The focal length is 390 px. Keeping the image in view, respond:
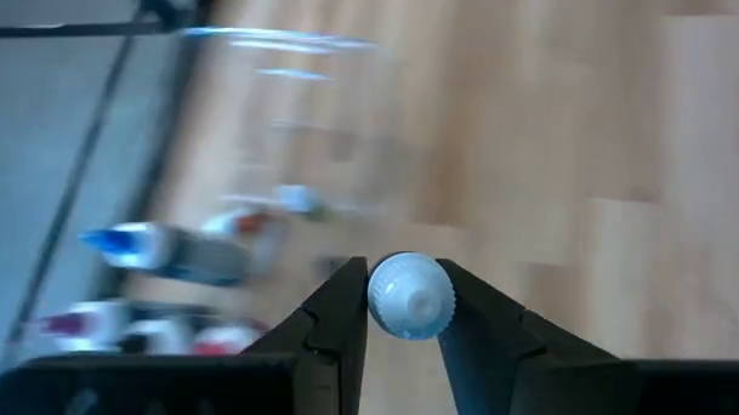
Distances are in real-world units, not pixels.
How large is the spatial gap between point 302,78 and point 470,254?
21.6 centimetres

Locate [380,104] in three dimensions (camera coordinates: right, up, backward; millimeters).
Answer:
(9, 85, -328)

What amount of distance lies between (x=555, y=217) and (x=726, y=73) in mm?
150

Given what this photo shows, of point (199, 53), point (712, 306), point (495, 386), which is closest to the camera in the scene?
point (495, 386)

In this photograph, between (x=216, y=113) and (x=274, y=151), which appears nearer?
(x=274, y=151)

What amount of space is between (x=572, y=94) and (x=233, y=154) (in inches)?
11.06

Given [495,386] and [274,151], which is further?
[274,151]

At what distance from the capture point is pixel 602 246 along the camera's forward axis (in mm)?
251

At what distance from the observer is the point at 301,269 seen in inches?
11.93

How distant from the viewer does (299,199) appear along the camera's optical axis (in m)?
0.318

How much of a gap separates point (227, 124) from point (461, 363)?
0.339m

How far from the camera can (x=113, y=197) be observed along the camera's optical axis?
151.4 centimetres

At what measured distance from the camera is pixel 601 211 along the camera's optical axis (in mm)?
258

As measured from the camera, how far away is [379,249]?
291 mm

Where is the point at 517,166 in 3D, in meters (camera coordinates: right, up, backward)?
(0.106, 0.029, -0.281)

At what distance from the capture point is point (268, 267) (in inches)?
12.24

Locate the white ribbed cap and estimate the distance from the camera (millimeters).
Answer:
(405, 319), 78 millimeters

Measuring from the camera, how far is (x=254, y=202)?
0.333 meters
